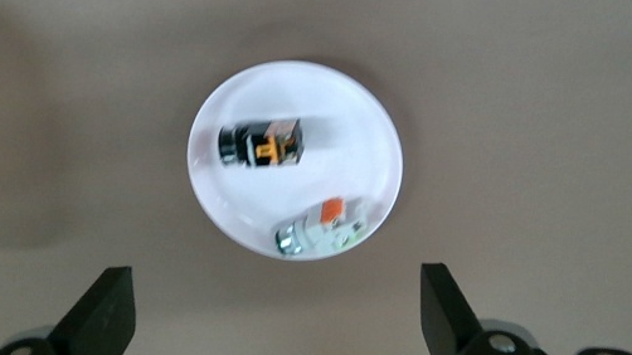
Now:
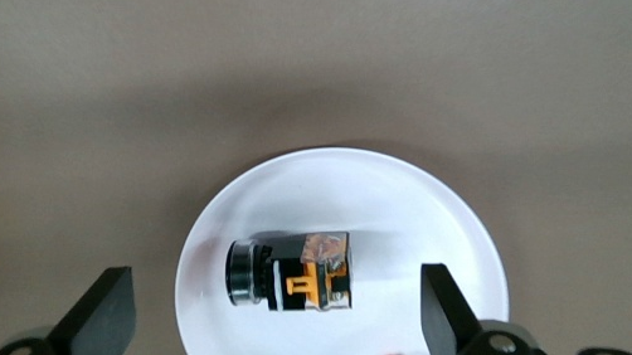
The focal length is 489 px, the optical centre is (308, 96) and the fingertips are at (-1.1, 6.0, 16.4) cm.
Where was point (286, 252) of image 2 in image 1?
[255, 131]
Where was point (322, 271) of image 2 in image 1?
[279, 141]
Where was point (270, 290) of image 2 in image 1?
[246, 154]
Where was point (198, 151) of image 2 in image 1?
[196, 68]
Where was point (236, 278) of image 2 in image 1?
[225, 149]
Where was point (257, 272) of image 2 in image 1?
[238, 145]
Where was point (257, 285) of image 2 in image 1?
[239, 152]
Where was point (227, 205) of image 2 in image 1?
[217, 104]
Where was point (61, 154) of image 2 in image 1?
[103, 74]
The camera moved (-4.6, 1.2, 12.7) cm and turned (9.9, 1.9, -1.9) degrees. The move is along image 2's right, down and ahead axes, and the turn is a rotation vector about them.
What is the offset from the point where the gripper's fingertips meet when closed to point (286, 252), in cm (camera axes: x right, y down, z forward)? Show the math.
In image 1: (255, 131)
Lens distortion: small
Corrected for the turn = (255, 131) rotated by (-9.9, -1.9, 1.9) degrees = (234, 216)
Shift in x = 234 − 286 = -52 px
Pixels from centre = 234 − 308 = -74 px
Depth = (focal length × move right − pixels from centre × move ahead) / shift = (489 × (-4.6) − (-74) × 12.7) / (-52) = (-2249.4 − (-939.8)) / (-52) = -1309.6 / (-52) = 25.2 cm
Right of the camera = (x − centre x) × depth / focal length = (286 − 308) × 25.2 / 489 = -1.1 cm
Down from the camera = (y − centre y) × depth / focal length = (252 − 96) × 25.2 / 489 = 8.0 cm
From the fingertips = (right, down, depth) − fingertips = (-1.1, 8.0, 25.2) − (-1.1, 6.0, 16.4) = (0.0, 2.0, 8.8) cm
If I closed now, would that point be between the fingertips? no
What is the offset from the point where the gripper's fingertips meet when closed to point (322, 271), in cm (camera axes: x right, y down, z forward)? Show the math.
In image 1: (279, 141)
Lens distortion: small
Corrected for the turn = (279, 141) rotated by (-9.9, -1.9, 1.9) degrees = (259, 227)
Shift in x = 259 − 322 = -63 px
Pixels from centre = 259 − 308 = -49 px
Depth = (focal length × move right − pixels from centre × move ahead) / shift = (489 × (-4.6) − (-49) × 12.7) / (-63) = (-2249.4 − (-622.3)) / (-63) = -1627.1 / (-63) = 25.8 cm
Right of the camera = (x − centre x) × depth / focal length = (322 − 308) × 25.8 / 489 = 0.7 cm
Down from the camera = (y − centre y) × depth / focal length = (271 − 96) × 25.8 / 489 = 9.2 cm
From the fingertips = (right, down, depth) − fingertips = (0.7, 9.2, 25.8) − (-1.1, 6.0, 16.4) = (1.8, 3.2, 9.4) cm
If I closed now, would that point be between the fingertips? no
